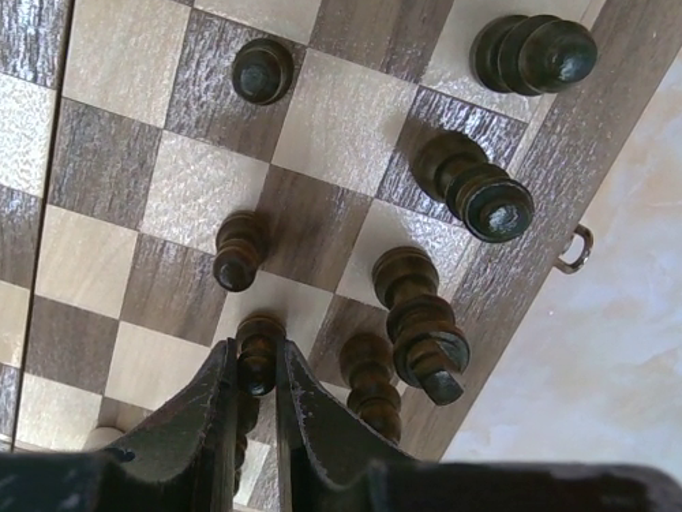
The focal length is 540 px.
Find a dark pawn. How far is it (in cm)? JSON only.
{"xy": [523, 55], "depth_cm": 10.1}
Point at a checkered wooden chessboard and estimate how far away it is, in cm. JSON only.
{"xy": [49, 146], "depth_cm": 14.6}
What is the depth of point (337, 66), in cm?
13.3
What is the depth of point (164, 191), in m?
0.15
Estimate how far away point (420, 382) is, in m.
0.11
